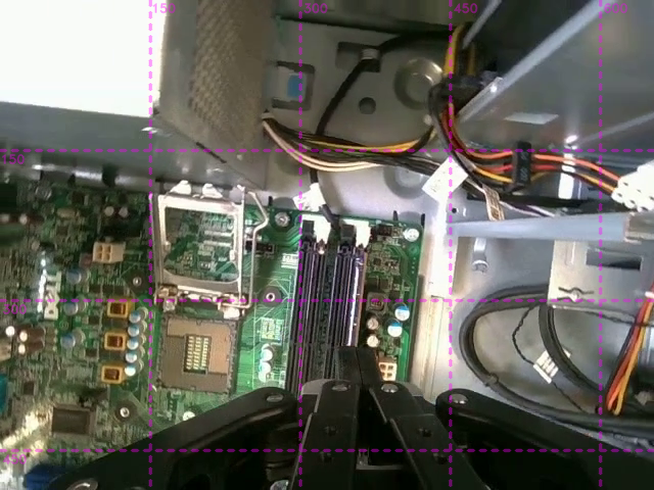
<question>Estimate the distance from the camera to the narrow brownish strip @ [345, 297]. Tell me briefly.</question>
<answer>Maybe 8.7in.</answer>
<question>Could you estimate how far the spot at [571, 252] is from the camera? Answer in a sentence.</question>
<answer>I'd estimate 7.3in.</answer>
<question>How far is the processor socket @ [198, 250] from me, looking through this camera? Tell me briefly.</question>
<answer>Roughly 8.8in.</answer>
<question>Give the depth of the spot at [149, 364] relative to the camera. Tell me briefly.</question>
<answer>8.9in.</answer>
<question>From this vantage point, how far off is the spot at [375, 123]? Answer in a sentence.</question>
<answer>It's 9.1in away.</answer>
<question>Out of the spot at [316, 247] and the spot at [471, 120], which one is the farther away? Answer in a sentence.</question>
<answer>The farther one is the spot at [316, 247].</answer>
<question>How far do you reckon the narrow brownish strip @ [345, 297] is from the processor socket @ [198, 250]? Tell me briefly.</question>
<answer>About 3.4in.</answer>
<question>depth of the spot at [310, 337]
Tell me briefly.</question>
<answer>Estimated at 8.7in.</answer>
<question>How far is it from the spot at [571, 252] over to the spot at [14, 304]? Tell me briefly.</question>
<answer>About 11.5in.</answer>
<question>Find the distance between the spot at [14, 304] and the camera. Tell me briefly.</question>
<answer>Depth: 8.8in.</answer>
